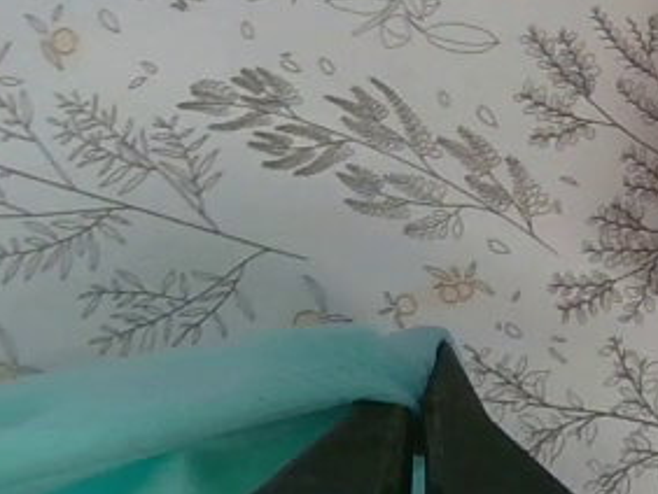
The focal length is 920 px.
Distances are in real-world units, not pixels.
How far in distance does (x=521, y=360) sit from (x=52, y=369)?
0.131m

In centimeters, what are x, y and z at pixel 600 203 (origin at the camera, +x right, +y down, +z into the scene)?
(7.6, -1.2, 25.1)

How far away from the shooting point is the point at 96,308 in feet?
0.870

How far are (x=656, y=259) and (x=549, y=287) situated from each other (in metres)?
0.031

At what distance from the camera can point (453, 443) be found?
0.098 meters

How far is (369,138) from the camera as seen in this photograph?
259mm

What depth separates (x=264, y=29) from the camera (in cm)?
26.4

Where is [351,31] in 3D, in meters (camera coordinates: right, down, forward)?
(0.007, -0.061, 0.262)

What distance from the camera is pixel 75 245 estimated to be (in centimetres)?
26.7

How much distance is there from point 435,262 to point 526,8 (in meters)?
0.077

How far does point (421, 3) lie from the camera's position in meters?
0.260

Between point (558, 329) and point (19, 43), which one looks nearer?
point (558, 329)

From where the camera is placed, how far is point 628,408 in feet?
0.812

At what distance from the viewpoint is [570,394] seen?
24.9 cm

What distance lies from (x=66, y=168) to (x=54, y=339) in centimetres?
4.8

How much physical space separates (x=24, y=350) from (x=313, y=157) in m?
0.098

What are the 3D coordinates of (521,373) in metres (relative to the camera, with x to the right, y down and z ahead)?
(0.054, 0.035, 0.251)

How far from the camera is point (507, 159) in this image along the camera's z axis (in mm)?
255

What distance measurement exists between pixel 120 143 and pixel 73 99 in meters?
0.019
